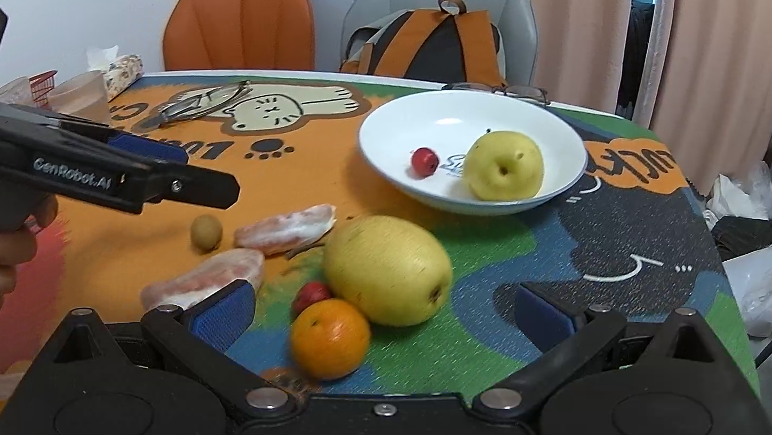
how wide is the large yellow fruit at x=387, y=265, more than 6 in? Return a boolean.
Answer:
false
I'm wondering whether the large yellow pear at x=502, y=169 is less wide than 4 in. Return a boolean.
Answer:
true
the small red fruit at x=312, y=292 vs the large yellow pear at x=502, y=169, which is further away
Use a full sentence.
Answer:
Out of the small red fruit at x=312, y=292 and the large yellow pear at x=502, y=169, the one further from the camera is the large yellow pear.
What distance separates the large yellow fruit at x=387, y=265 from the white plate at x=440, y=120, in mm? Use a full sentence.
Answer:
The large yellow fruit at x=387, y=265 and the white plate at x=440, y=120 sit about 244 mm from each other.
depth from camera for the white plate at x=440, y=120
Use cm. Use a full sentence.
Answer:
Along the camera's viewing axis, the white plate at x=440, y=120 is 41 cm out.
